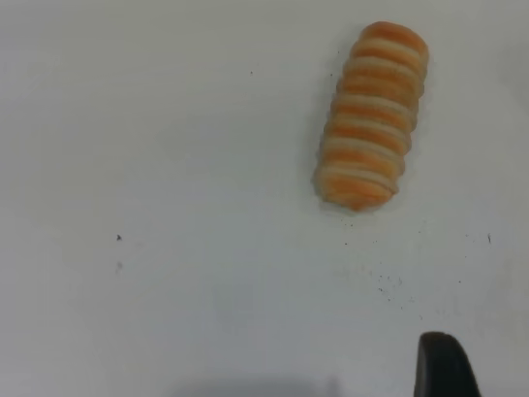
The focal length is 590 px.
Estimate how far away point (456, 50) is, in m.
0.483
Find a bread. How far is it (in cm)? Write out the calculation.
Position in the image: (373, 118)
Edges: (347, 207), (399, 25)
Size in pixels = sqrt((399 - 347)^2 + (207 - 25)^2) = 189 px
True size ≈ 14.5 cm
Depth = focal length * true size / size in pixels = 590 * 14.5 / 189 = 45.3 cm
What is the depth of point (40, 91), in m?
0.456
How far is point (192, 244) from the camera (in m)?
0.434
